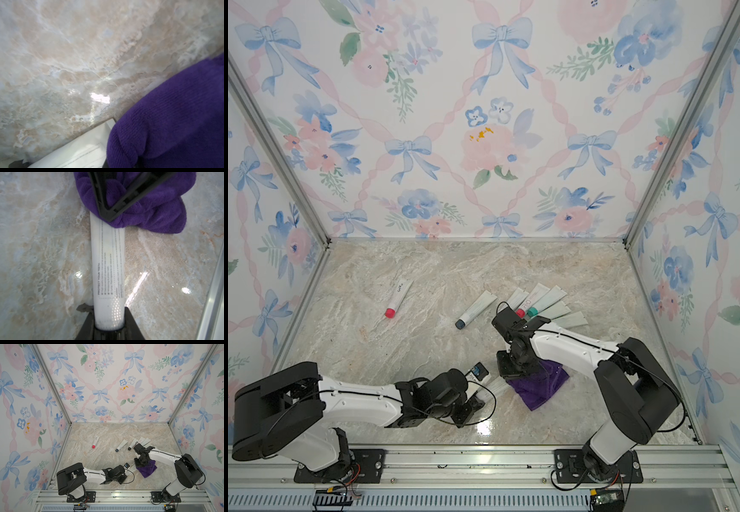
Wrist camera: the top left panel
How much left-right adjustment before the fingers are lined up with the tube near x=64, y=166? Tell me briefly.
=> Taken left-right from the claw, the tube near x=64, y=166 is located 6.4 cm left.
